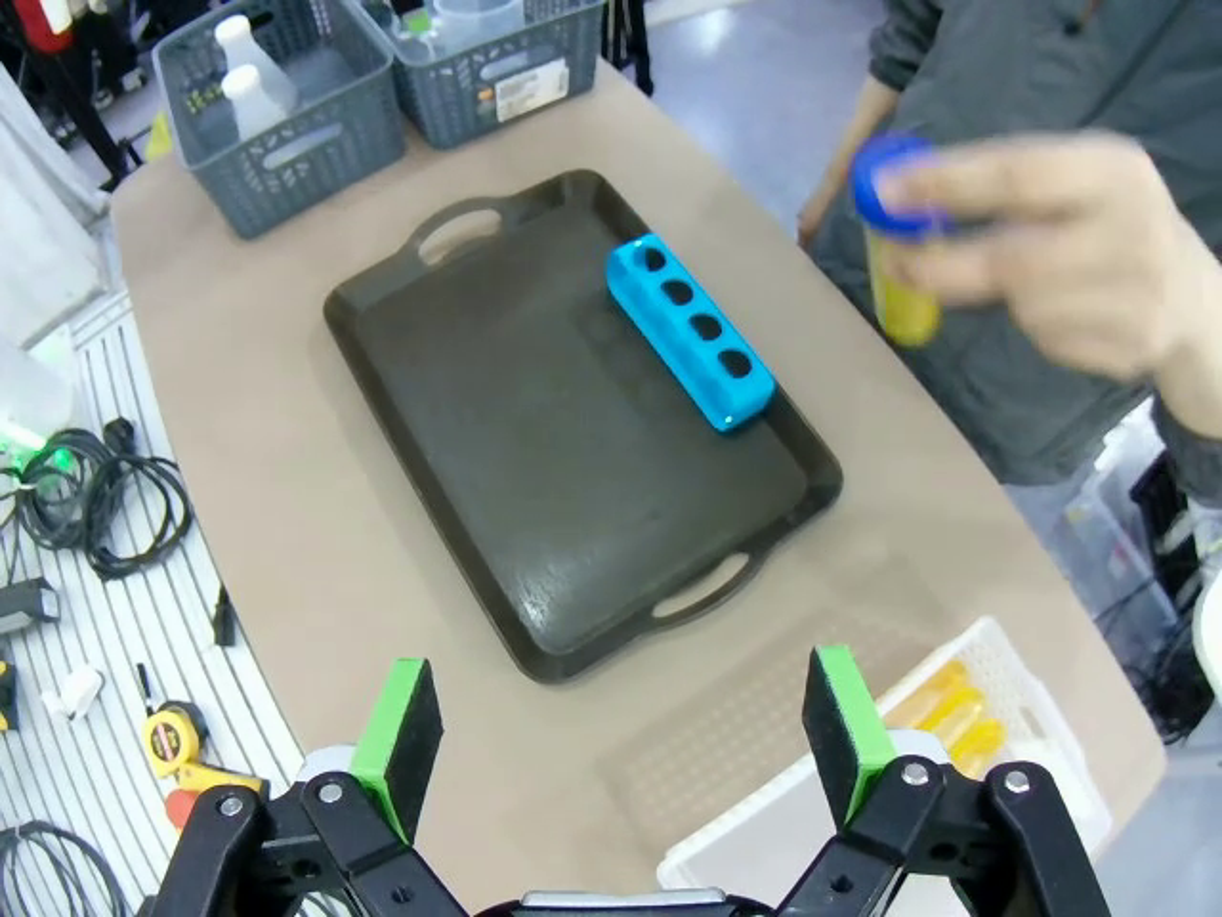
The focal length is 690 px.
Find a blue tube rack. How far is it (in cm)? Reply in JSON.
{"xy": [692, 331], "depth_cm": 53.9}
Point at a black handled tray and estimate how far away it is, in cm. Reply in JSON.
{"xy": [518, 480], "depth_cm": 53.6}
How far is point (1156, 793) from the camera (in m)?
1.219
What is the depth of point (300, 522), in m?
0.525
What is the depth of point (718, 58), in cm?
201.6
